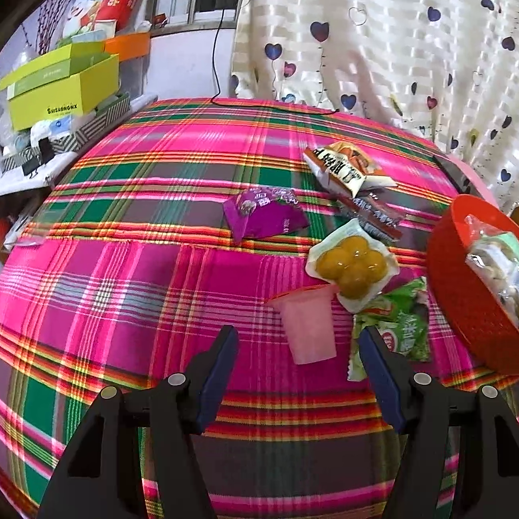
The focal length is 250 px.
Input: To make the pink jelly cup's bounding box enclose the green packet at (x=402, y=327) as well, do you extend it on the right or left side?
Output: Right.
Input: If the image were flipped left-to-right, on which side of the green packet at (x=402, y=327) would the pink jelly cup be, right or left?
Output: Right.
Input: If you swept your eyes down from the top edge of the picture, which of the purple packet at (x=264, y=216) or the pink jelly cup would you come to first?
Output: The purple packet.
